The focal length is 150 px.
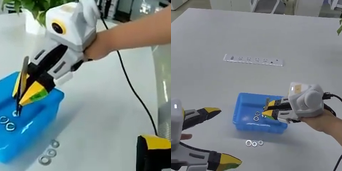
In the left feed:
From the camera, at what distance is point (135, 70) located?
0.60 m

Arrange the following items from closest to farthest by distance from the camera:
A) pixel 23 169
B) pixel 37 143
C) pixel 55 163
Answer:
pixel 23 169 → pixel 55 163 → pixel 37 143

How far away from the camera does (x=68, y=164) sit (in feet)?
0.73

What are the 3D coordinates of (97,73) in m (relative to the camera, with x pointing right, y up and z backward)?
(0.039, 0.040, -0.507)

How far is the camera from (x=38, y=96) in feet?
0.77

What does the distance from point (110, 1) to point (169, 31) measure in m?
6.24

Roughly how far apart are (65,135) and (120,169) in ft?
0.39

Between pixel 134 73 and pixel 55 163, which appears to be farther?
pixel 134 73

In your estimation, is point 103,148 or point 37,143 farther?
point 103,148

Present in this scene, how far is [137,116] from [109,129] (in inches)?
3.86

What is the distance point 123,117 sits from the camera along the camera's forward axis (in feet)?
1.15

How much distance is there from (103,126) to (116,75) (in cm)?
25.7

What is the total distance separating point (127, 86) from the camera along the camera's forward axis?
476 millimetres

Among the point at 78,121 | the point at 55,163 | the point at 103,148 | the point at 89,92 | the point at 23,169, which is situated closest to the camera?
the point at 23,169

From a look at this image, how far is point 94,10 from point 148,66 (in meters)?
0.56

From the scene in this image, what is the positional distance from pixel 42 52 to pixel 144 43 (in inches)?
7.80

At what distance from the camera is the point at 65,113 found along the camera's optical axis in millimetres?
317

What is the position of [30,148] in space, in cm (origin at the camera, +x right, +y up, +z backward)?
(-8.4, -10.6, -22.5)

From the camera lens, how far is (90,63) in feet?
1.84

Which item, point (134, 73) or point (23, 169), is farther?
point (134, 73)

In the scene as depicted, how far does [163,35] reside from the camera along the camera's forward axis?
26.0cm

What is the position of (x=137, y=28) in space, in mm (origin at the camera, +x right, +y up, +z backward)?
(105, 104, -271)

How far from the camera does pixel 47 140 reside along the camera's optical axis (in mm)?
249
